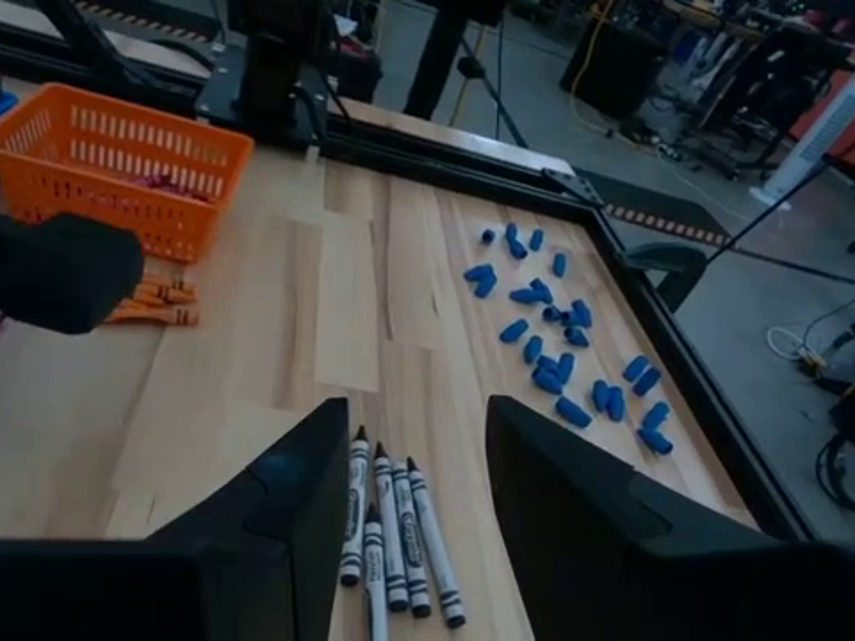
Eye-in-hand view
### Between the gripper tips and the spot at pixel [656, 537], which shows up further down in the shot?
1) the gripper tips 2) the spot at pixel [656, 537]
2

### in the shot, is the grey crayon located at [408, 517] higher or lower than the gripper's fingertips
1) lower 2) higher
1

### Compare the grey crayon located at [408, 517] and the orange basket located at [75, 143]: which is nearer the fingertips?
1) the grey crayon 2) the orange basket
1

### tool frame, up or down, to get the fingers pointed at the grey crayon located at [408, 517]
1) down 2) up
1

